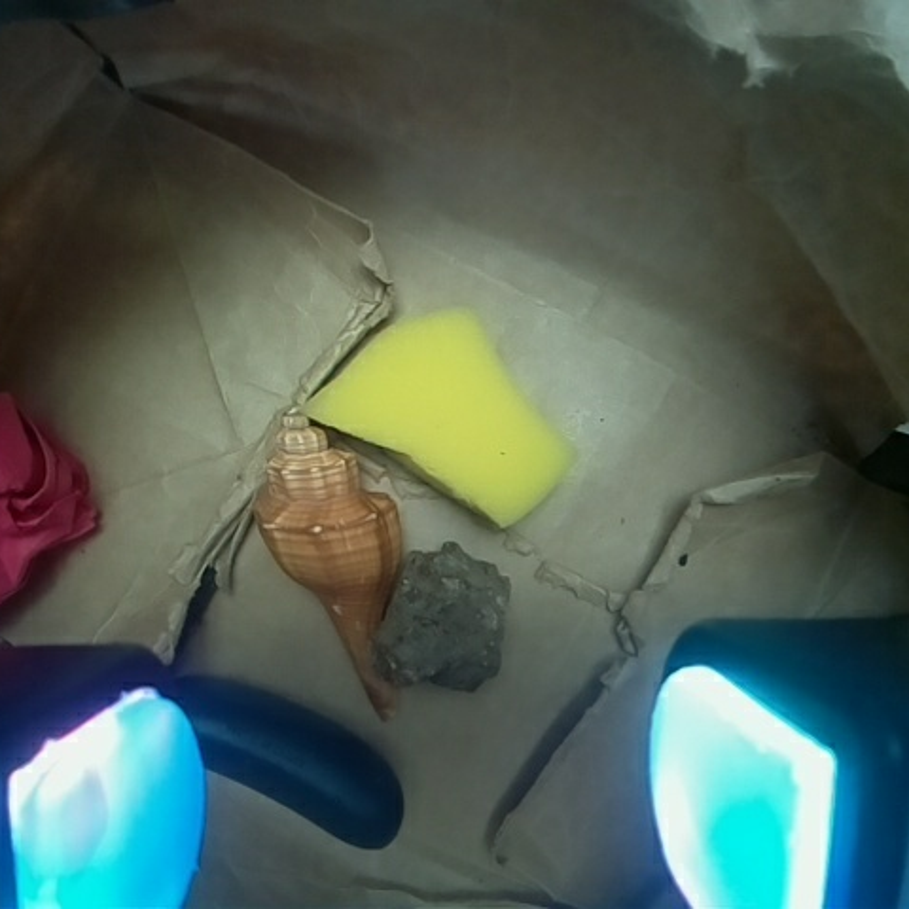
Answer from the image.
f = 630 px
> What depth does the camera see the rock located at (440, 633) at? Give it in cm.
about 14.7 centimetres
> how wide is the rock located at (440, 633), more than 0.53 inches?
yes
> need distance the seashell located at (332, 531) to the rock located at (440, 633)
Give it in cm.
about 3.5 centimetres
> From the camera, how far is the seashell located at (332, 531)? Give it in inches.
about 5.7 inches
